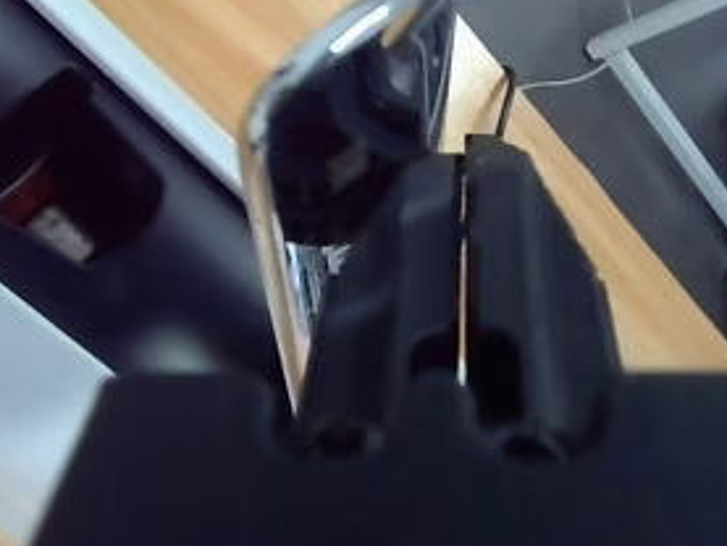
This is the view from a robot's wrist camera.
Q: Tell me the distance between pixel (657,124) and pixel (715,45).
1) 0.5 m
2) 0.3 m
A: 1)
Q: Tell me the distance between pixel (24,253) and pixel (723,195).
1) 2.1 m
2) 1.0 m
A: 1)
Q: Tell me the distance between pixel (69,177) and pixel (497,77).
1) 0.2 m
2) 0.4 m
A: 2)
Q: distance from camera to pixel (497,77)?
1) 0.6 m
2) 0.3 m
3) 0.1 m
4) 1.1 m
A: 1)
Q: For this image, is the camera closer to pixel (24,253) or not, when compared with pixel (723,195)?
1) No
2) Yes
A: 2)
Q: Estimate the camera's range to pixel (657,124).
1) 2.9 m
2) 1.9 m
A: 2)
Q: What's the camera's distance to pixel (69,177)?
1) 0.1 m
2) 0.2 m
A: 2)
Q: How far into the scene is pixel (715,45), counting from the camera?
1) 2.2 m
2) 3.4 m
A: 1)
